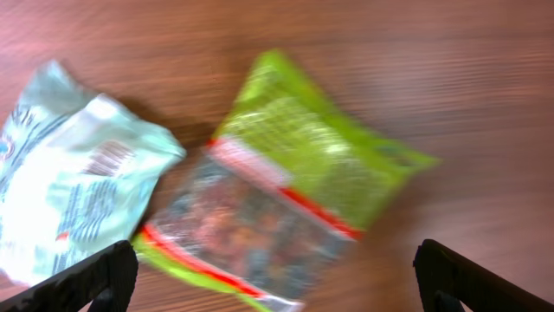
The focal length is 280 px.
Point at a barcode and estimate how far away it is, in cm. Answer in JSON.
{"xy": [112, 154], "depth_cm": 14.5}
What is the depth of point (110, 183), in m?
0.153
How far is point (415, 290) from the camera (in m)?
0.267
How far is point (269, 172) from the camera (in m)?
0.175
